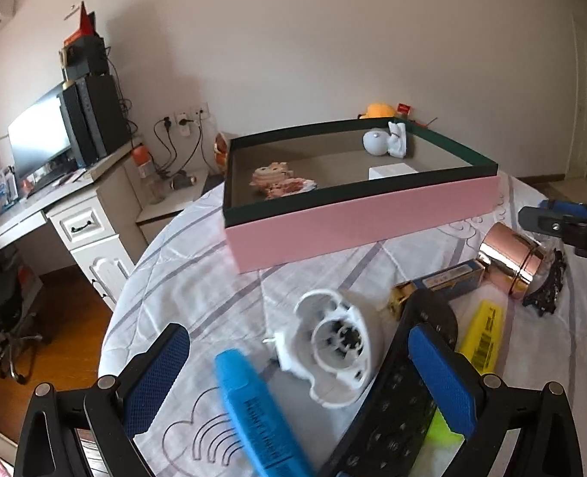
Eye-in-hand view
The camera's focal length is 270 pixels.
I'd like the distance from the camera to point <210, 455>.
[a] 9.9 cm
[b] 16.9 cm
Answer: a
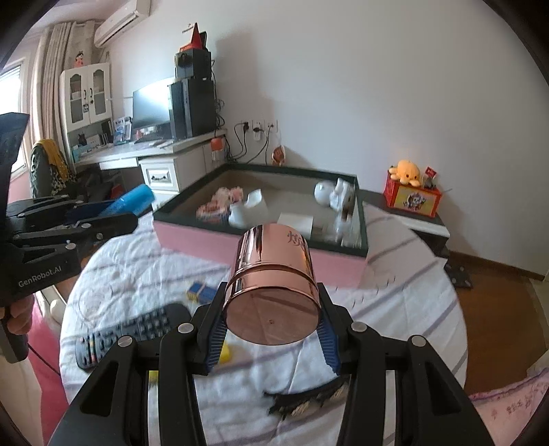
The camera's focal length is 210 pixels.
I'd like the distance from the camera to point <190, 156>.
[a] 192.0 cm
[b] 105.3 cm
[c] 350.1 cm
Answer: b
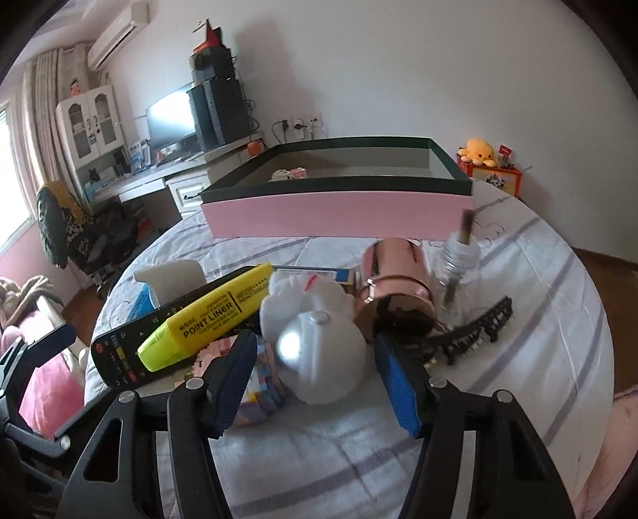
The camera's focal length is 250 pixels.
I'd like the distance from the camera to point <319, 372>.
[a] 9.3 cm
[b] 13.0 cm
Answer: a
